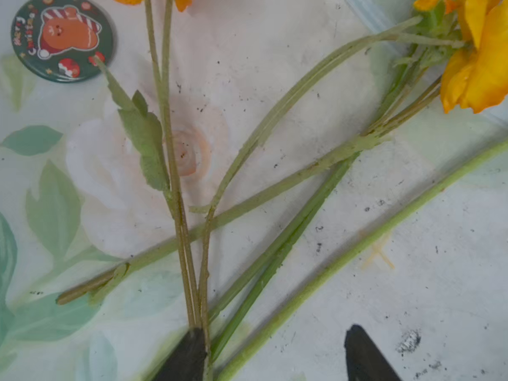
Coming at the round green badge from the side nearest the gripper: is that from the left or right in the image?
right
From the wrist camera's view, if the gripper slides left, is it moving toward or away from the round green badge?
toward
